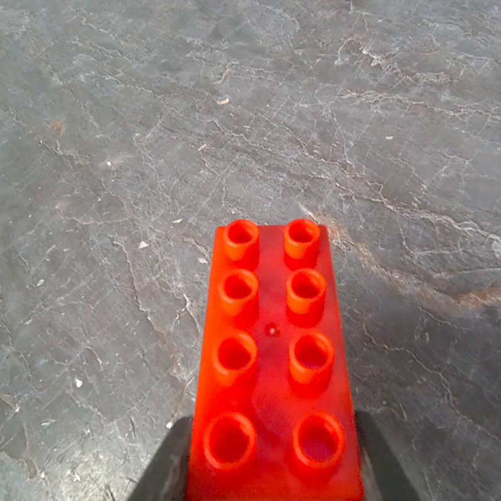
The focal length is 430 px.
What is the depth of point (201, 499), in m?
0.077
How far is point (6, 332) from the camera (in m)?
0.249
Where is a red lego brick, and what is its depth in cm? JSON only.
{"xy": [275, 474], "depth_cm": 7.9}
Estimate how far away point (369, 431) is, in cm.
8.8
